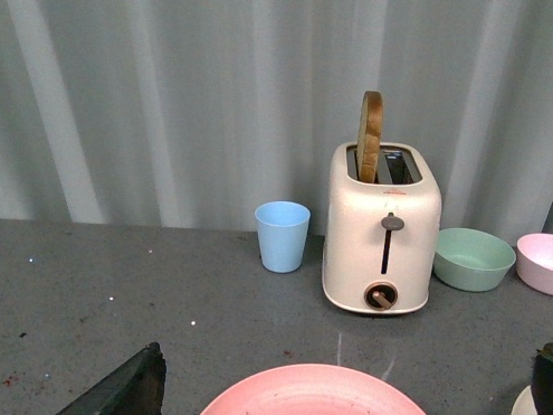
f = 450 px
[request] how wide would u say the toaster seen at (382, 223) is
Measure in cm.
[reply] From the image, the width of the toaster seen at (382, 223) is estimated at 12.6 centimeters.
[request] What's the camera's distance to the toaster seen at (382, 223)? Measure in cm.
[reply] Measured from the camera, the toaster seen at (382, 223) is 47.6 centimeters away.
